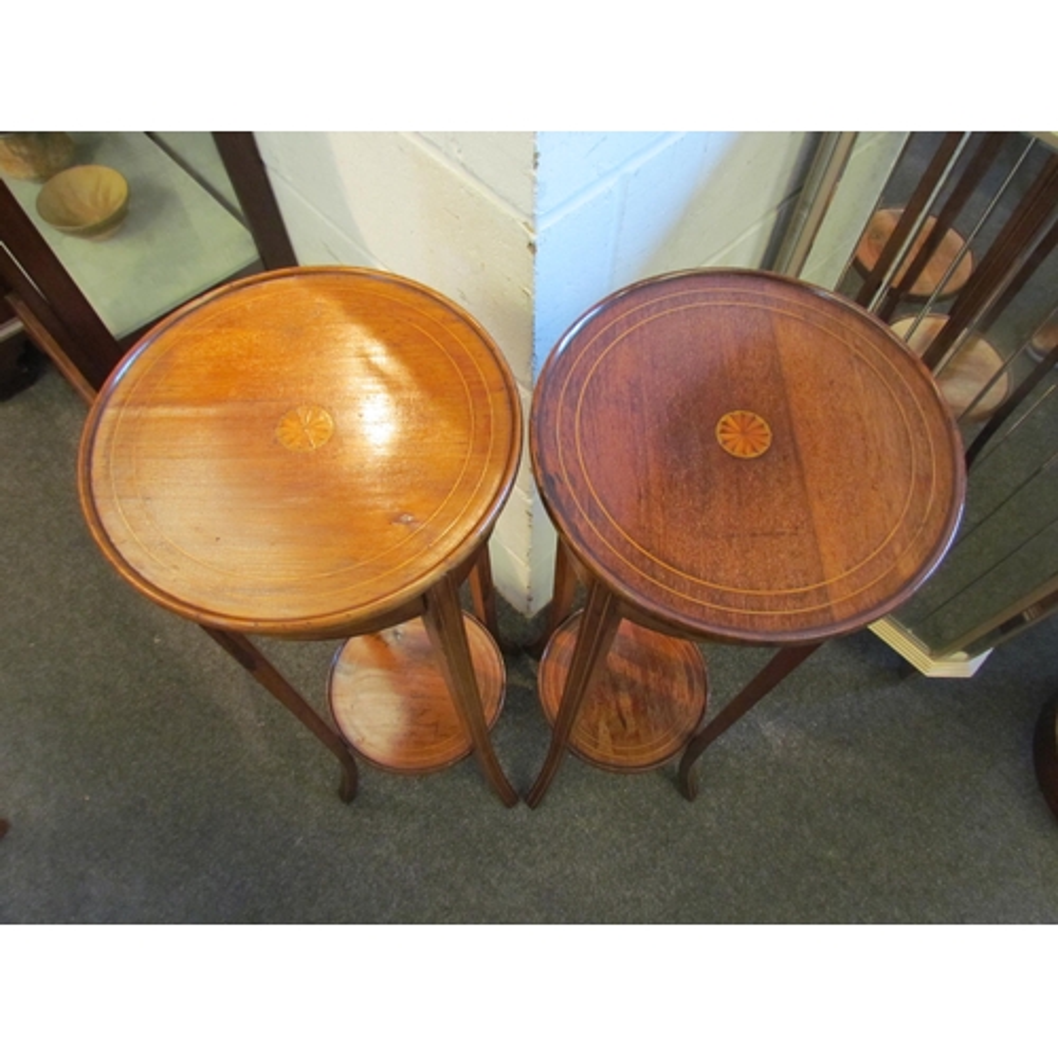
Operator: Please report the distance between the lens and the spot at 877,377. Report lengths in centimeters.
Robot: 93.9 cm
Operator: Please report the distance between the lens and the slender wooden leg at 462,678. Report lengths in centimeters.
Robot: 110.5 cm
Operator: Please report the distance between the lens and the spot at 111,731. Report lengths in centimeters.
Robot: 153.5 cm
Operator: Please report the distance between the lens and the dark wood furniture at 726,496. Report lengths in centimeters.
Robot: 88.0 cm
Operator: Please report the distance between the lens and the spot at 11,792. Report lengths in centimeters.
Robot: 149.4 cm
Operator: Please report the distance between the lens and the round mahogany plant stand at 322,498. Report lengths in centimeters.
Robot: 88.1 cm
